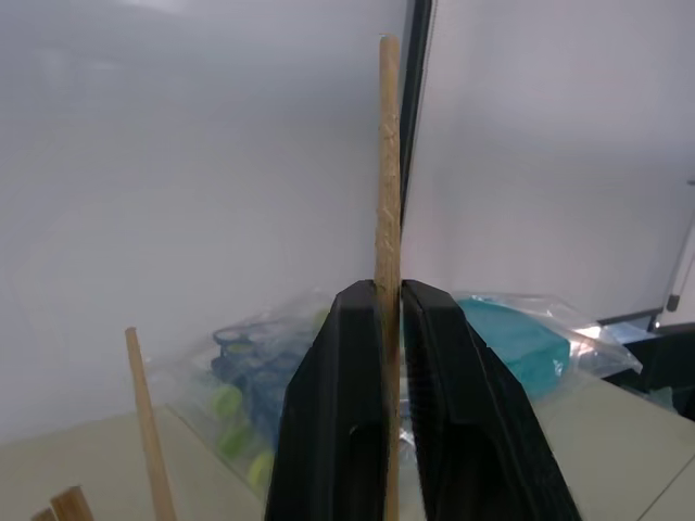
<question>Any wooden chopsticks in view?</question>
<answer>yes</answer>
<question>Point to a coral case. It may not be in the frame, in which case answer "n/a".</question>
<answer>n/a</answer>
